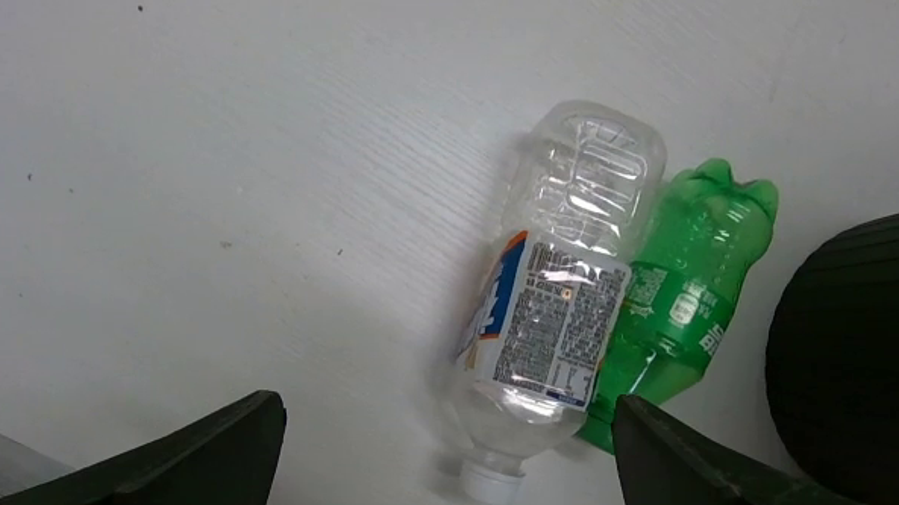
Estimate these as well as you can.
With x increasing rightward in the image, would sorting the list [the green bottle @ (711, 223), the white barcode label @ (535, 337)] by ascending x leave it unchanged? no
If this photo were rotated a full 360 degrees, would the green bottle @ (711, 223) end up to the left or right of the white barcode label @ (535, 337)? right
